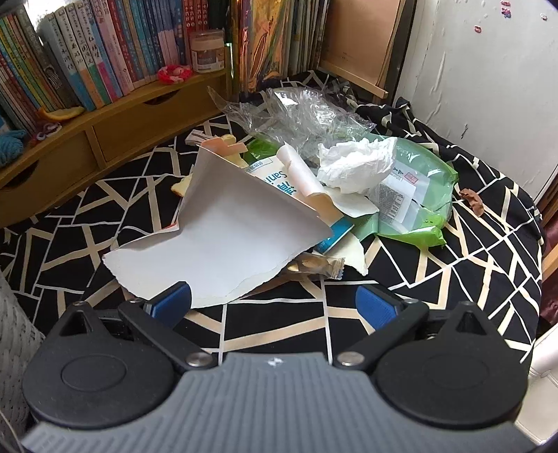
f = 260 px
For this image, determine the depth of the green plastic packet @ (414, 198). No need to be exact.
29 cm

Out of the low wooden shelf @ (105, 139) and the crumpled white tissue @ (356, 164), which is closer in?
The crumpled white tissue

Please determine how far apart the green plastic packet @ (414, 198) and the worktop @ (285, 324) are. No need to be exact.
22 cm

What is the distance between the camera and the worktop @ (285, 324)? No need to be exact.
19 cm

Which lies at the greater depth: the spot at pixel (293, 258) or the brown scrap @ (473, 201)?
The brown scrap @ (473, 201)

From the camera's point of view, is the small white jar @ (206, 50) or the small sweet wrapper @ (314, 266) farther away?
The small white jar

